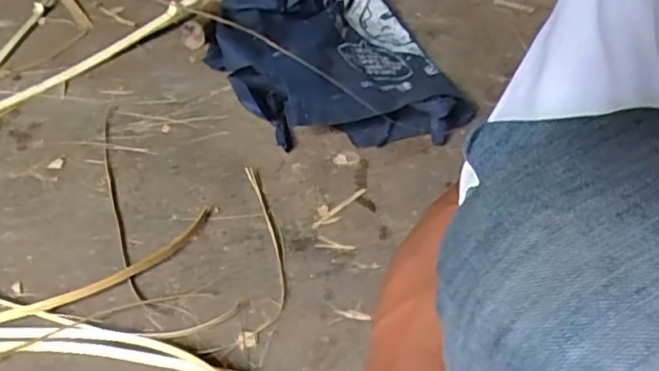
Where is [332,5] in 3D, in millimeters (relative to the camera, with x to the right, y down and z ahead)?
(4, -310, 1029)

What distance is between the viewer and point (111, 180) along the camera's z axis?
2.583ft

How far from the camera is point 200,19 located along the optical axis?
0.952 meters

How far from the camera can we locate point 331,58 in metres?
0.913

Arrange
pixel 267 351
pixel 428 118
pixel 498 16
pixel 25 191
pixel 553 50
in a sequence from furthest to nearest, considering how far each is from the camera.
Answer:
pixel 498 16 → pixel 428 118 → pixel 25 191 → pixel 267 351 → pixel 553 50

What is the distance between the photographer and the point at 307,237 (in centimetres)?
73.9

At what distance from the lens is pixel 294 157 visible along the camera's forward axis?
83.3 cm

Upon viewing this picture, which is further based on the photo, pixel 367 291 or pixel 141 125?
pixel 141 125

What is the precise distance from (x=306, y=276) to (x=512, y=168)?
0.514 meters

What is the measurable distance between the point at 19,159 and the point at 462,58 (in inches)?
27.11

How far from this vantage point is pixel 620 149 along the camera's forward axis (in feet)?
0.628

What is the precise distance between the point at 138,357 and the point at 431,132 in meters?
0.498

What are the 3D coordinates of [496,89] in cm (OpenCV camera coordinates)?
(25.8, -15.0, 95.2)

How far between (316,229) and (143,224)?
0.215 m

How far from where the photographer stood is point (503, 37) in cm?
103.0

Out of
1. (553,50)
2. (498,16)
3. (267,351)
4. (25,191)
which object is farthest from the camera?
(498,16)

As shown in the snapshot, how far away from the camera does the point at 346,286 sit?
693 mm

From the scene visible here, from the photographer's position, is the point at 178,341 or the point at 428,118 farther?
the point at 428,118

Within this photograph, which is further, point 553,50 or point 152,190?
point 152,190

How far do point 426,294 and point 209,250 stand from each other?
43.2cm

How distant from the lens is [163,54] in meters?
0.986

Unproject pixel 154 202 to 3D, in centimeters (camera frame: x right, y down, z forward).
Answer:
(-22.5, 2.1, 77.0)

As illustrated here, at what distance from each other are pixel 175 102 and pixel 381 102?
1.012 ft
